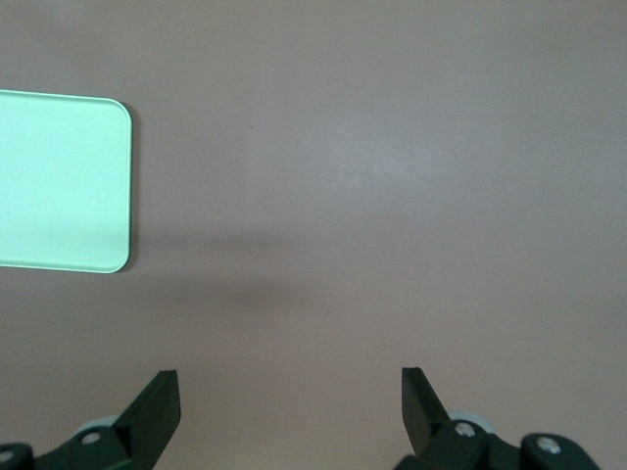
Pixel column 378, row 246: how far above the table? 0 cm
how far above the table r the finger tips 43 cm
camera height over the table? 59 cm
